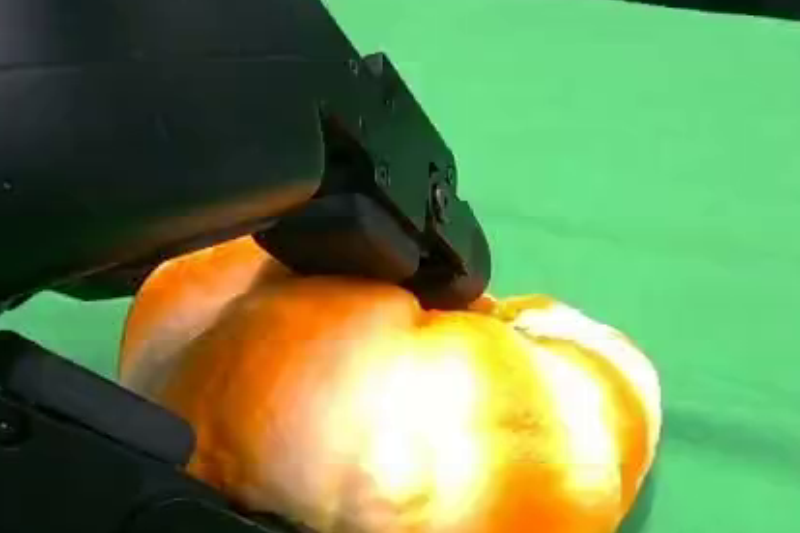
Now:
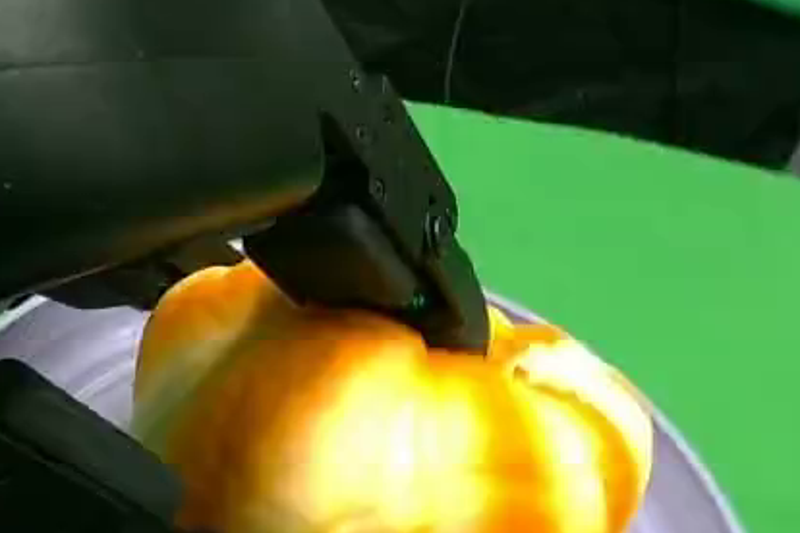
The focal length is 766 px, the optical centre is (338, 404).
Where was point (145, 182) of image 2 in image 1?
on the gripper
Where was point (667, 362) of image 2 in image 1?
out of view
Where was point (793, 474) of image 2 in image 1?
out of view
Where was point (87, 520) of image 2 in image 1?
on the gripper
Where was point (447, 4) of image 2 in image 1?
out of view
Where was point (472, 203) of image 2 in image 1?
out of view
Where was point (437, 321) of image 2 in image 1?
moved
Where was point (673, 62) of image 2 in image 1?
out of view
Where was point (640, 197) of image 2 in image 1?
out of view
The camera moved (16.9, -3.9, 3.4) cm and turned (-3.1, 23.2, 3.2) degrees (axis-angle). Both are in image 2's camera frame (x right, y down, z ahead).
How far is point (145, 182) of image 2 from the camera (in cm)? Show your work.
Same point in image 1: it moves with the camera, so can't triangulate
Depth ~ 6.8 cm
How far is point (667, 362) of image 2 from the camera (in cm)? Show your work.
Same point in image 1: out of view, so can't triangulate
Depth ~ 28.5 cm
